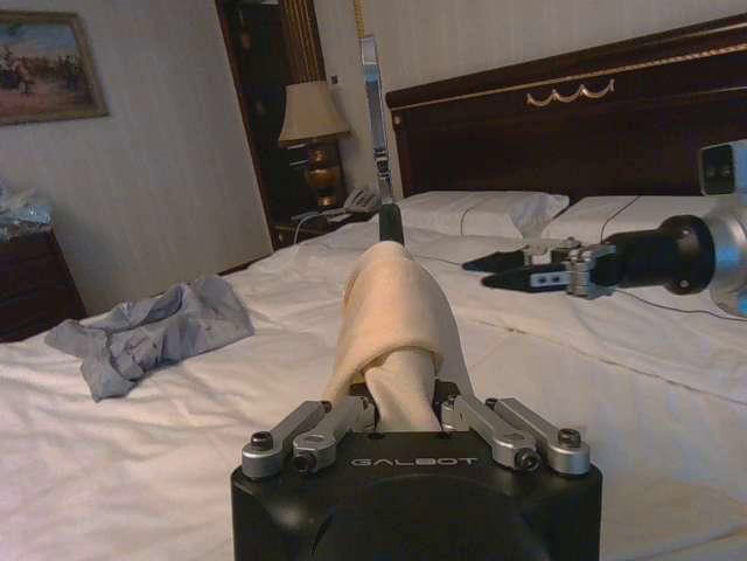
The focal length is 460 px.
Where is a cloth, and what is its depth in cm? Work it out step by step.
Pixel: (199, 316)
Edge pixels: (83, 361), (244, 309)
Span in the image = sqrt((244 - 83)**2 + (361 - 309)**2) = 169 px
Physical span ~ 42.0 cm
Distance from the camera = focal length * physical span / span in the image = 460 * 42.0 / 169 = 114.3 cm
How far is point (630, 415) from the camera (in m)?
0.695
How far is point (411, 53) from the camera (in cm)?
228.9
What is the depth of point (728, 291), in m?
0.374
